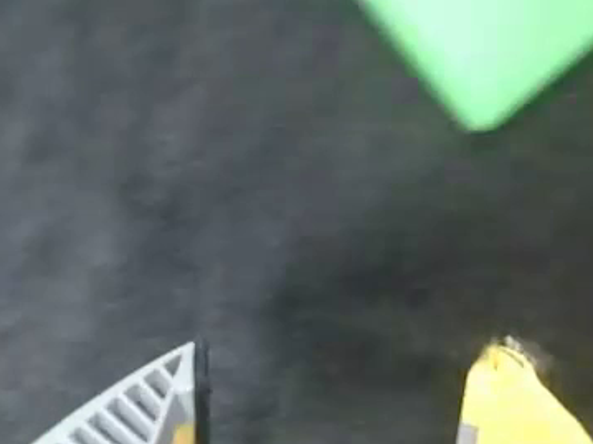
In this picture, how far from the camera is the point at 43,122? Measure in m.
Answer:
0.131 m.
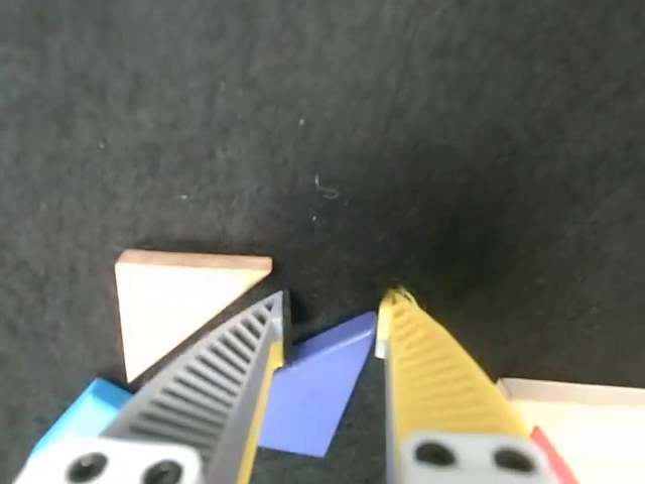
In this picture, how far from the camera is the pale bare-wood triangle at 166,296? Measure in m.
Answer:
0.102 m.
